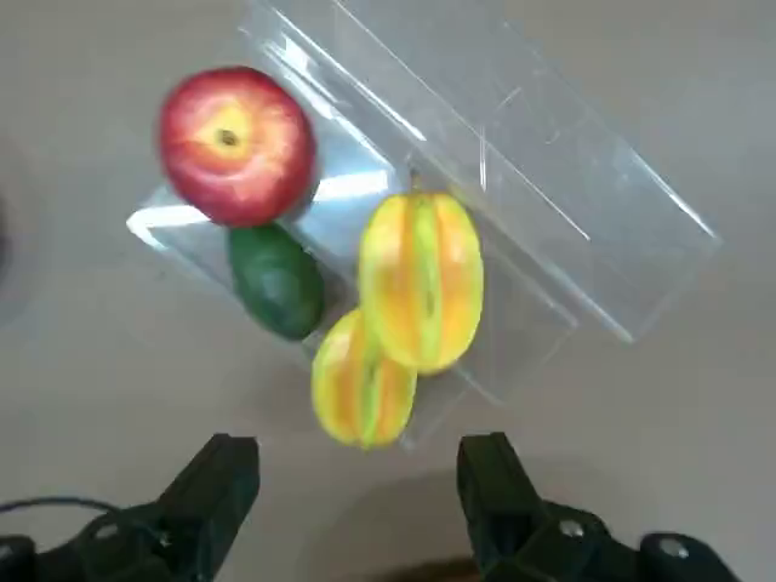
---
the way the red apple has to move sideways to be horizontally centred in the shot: right.
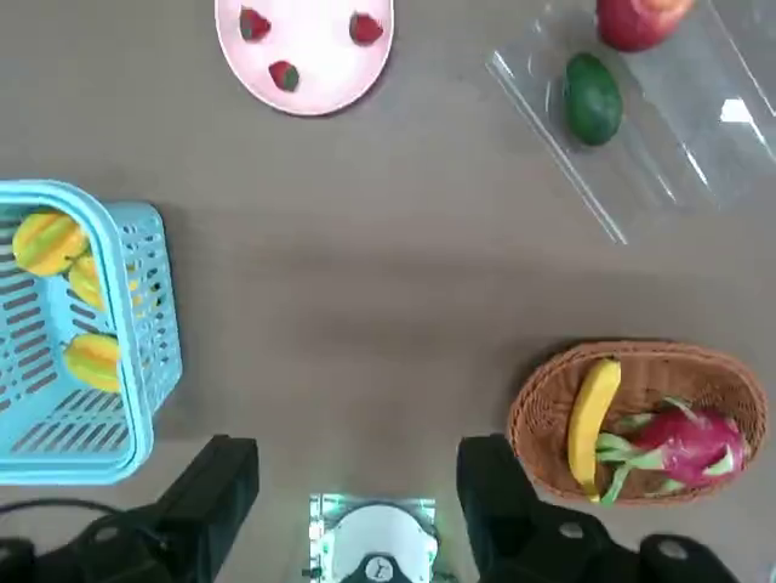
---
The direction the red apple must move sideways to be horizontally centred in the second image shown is left.
